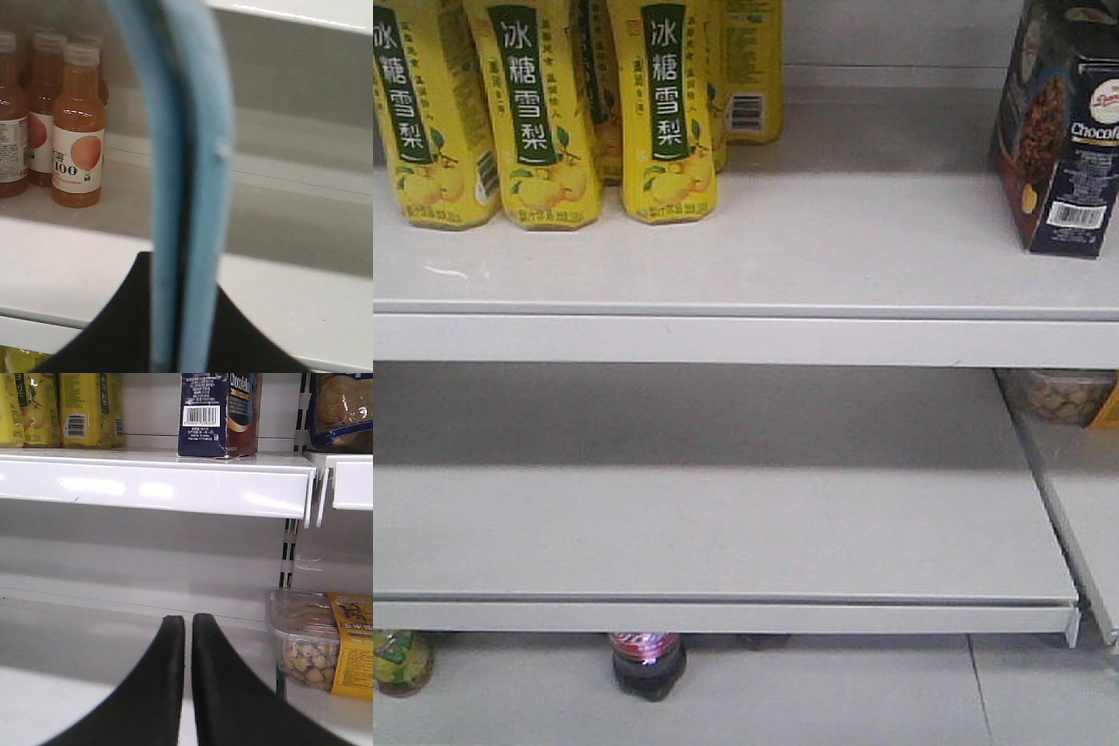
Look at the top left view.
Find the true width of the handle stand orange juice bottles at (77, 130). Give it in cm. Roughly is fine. Maybe 6 centimetres.
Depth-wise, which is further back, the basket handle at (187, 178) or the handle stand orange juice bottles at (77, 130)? The handle stand orange juice bottles lies farther out.
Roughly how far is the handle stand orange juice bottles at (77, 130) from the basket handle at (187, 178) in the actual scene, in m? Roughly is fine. 0.44 metres or so.
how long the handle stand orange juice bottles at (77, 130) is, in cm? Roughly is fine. 21 centimetres, roughly.
